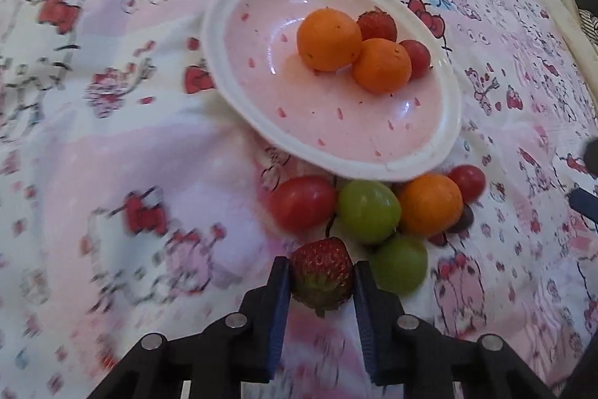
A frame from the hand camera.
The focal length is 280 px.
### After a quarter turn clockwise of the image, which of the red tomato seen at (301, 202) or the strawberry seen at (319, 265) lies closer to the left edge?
The strawberry.

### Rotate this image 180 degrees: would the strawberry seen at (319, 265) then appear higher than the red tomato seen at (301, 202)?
Yes.

